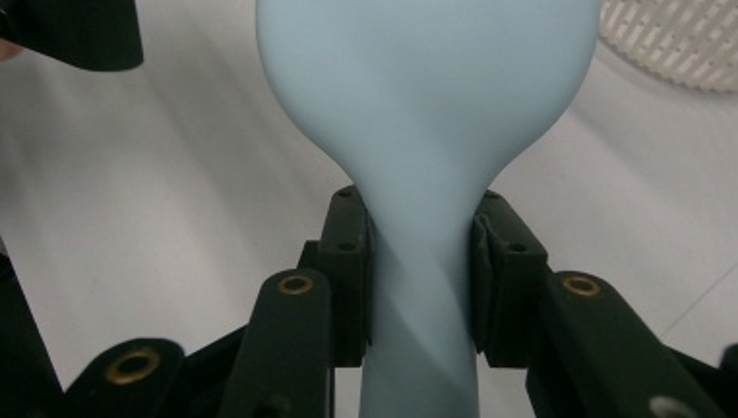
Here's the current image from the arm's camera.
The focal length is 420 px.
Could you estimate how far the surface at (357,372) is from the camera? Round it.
17 centimetres

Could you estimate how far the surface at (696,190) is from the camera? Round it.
19 centimetres

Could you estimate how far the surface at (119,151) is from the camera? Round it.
22 centimetres

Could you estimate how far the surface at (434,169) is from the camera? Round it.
8 centimetres

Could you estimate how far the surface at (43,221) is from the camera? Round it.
21 centimetres

